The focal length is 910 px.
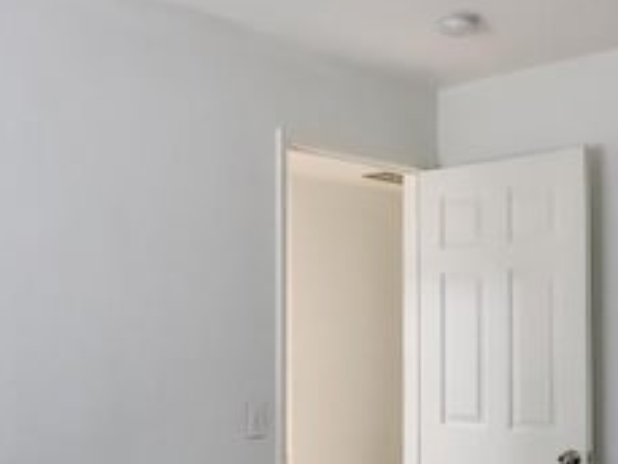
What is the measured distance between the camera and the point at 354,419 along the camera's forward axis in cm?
640

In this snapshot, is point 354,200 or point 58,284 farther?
point 354,200

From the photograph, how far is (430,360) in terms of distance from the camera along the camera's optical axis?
12.0ft

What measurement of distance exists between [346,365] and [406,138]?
2982mm

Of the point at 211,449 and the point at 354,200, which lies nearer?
the point at 211,449

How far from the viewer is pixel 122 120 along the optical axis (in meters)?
2.73

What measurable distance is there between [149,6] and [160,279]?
83 cm

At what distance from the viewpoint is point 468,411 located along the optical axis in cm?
353

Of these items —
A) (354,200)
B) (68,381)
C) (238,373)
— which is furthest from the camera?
(354,200)

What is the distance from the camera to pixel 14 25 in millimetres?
2503

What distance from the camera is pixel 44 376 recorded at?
247 centimetres

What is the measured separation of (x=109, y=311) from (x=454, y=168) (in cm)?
163

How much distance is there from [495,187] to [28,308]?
188 cm

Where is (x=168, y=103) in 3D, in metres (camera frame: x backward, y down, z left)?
(-2.87, -0.39, 0.44)

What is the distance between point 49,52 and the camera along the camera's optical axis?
8.45ft

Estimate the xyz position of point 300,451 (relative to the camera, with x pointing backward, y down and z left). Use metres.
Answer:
(-5.95, 1.47, 0.06)

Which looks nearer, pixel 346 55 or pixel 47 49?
pixel 47 49

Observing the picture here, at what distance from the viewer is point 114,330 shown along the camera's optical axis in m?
2.65

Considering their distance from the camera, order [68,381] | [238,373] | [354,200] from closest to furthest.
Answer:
1. [68,381]
2. [238,373]
3. [354,200]

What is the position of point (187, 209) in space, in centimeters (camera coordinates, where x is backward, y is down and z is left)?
(-289, -7, 39)

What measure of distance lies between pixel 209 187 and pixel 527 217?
124 cm

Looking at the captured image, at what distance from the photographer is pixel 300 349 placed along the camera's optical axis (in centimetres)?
607

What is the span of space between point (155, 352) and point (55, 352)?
1.14ft
